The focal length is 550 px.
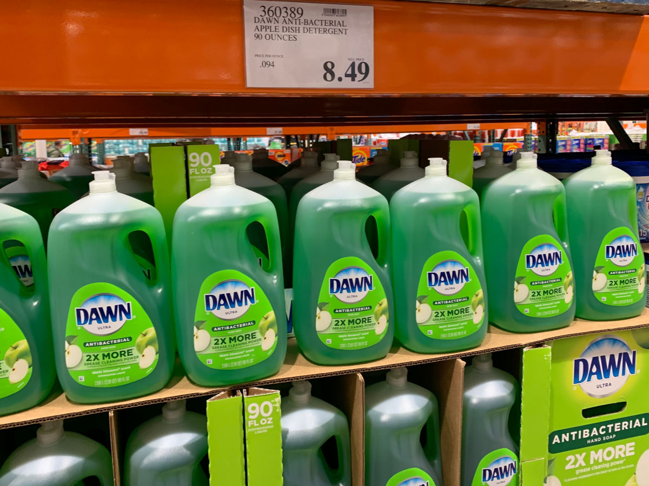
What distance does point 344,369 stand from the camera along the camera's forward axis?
3.68ft

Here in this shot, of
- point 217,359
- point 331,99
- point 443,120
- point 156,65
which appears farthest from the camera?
point 443,120

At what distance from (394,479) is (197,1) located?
1.00 m

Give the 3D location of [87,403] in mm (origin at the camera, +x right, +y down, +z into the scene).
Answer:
(-435, 295, 1010)

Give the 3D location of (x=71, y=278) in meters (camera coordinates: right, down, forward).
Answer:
(-0.44, 0.06, 0.97)

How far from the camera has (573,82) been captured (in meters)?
1.09

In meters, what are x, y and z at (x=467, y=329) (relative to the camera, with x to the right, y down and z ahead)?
(0.31, 0.19, 1.18)

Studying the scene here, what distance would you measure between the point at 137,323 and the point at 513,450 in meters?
0.88

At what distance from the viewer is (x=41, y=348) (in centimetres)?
102

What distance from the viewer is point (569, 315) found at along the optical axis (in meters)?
1.28

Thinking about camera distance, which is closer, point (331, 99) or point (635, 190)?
point (635, 190)

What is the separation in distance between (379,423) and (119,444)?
52 centimetres

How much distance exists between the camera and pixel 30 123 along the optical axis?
99.3 inches

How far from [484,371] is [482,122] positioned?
2.65 metres

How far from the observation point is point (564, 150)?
5602 mm

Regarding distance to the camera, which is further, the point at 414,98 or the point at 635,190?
the point at 414,98

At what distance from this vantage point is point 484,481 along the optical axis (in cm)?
125

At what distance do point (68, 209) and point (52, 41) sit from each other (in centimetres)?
29

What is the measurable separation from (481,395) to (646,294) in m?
0.58

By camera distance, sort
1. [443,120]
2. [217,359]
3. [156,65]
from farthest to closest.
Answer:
1. [443,120]
2. [217,359]
3. [156,65]

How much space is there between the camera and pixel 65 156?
6.43 metres

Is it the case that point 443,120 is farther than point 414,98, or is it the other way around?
point 443,120

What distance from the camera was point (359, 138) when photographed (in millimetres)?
6977
